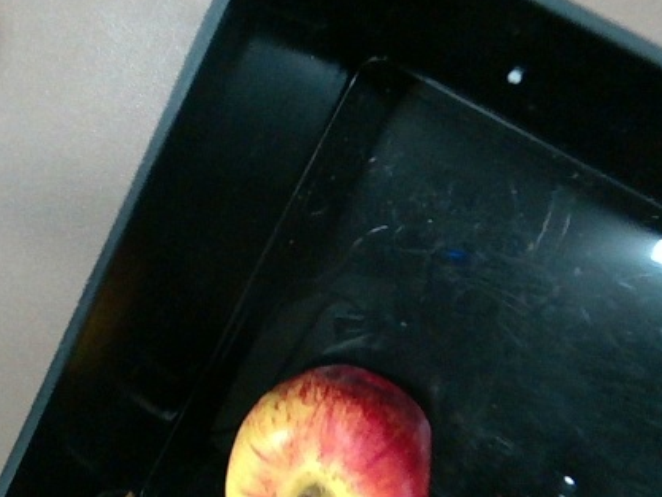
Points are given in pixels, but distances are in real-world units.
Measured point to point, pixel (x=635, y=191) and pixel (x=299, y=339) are 14 cm apart.
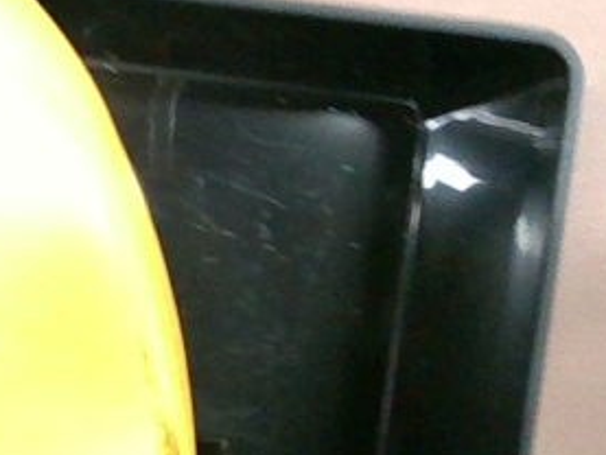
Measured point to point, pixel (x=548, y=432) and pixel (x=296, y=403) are 10 cm apart.
